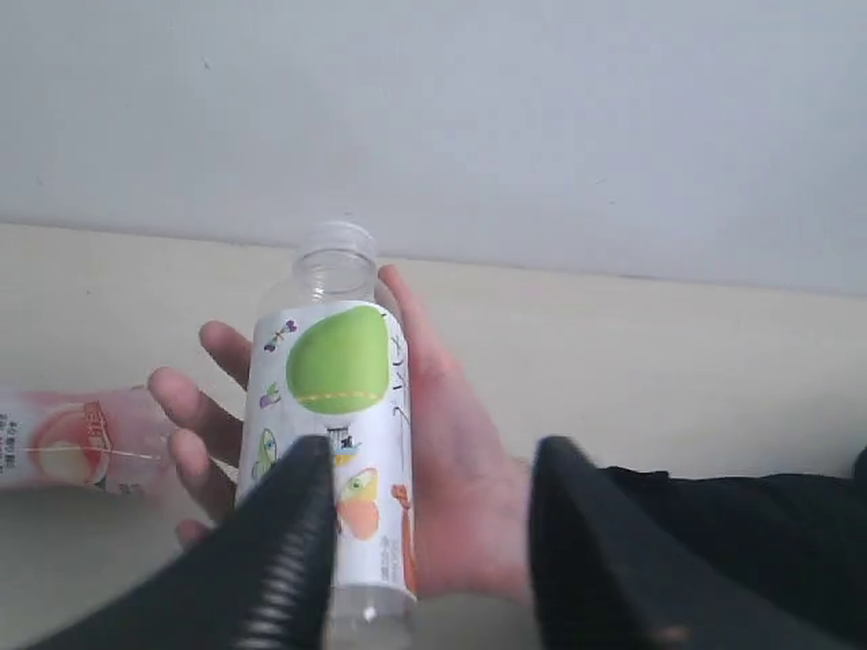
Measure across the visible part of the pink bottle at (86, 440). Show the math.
True size ~ 5.3 cm
Endpoints: (86, 394), (86, 485)
Apparent size = 485 - 394 = 91 px
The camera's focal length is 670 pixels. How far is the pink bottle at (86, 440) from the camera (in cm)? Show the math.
Distance from the camera = focal length * true size / apparent size = 670 * 5.3 / 91 = 39.0 cm
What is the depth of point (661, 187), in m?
0.507
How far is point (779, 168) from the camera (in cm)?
48.9
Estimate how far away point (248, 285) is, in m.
0.546
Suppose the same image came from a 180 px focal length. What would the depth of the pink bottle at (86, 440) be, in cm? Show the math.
Distance from the camera = focal length * true size / apparent size = 180 * 5.3 / 91 = 10.5 cm
